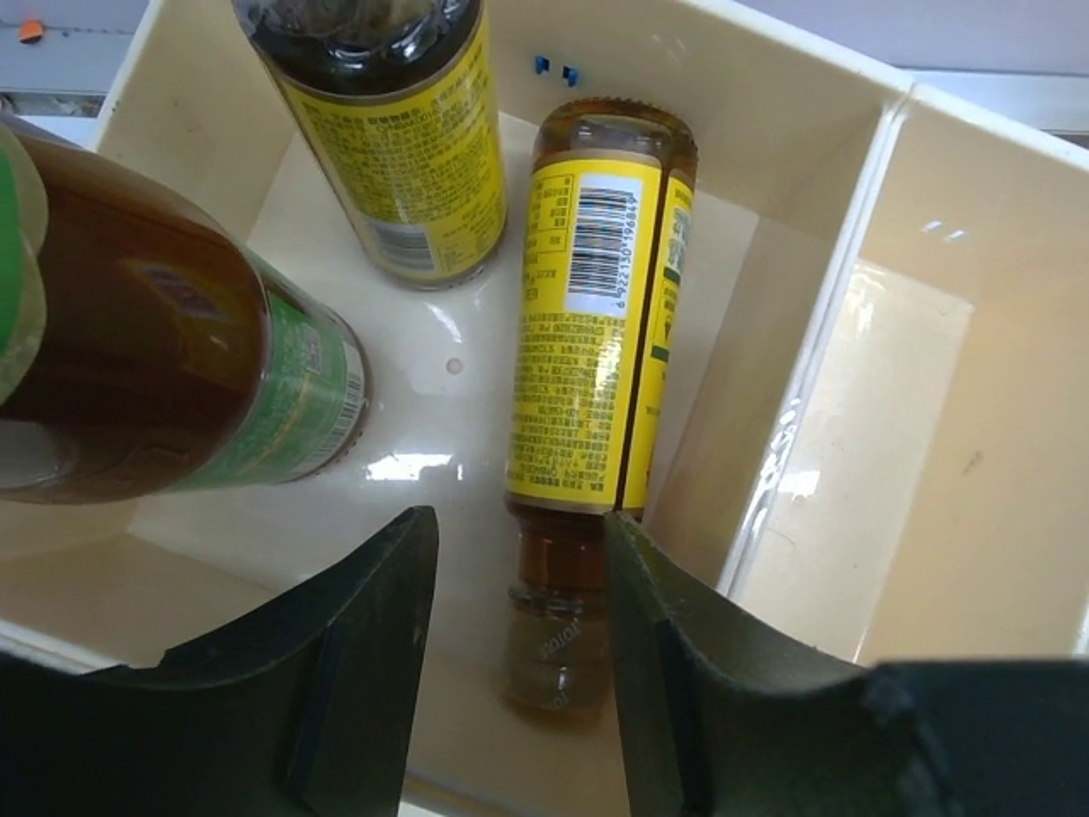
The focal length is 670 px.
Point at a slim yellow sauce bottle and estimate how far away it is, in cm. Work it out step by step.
Pixel: (615, 165)
Endpoints: (560, 709), (621, 101)
Apparent size = √((621 - 560)² + (709 - 101)²) = 611 px
Real size ≈ 14.9 cm
Distance from the camera = focal length · real size / apparent size = 670 · 14.9 / 611 = 16.3 cm
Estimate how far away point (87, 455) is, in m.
0.084
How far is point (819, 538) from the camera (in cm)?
20.2
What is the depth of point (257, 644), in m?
0.076
